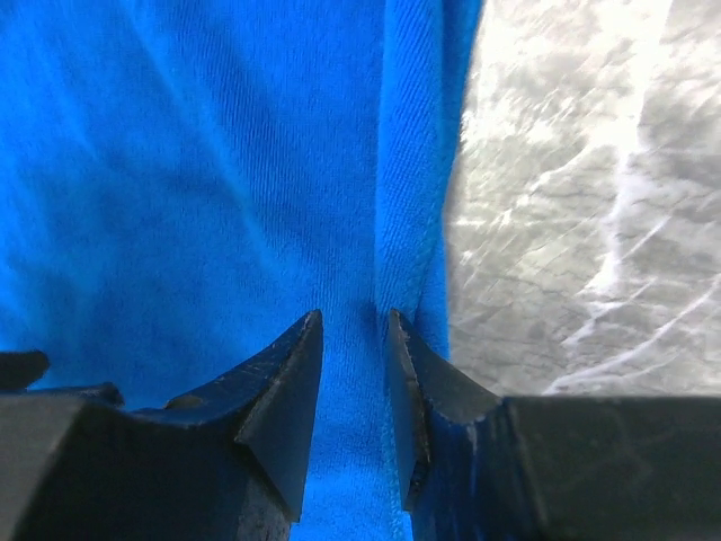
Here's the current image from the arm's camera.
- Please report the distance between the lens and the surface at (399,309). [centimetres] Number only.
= 15.6
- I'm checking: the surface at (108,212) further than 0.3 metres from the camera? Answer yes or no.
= No
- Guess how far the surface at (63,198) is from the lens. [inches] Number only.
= 7.9
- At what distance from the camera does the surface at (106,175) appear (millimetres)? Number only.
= 190
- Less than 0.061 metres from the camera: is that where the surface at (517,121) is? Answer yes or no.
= No
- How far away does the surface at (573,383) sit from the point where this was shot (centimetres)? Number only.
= 15.1
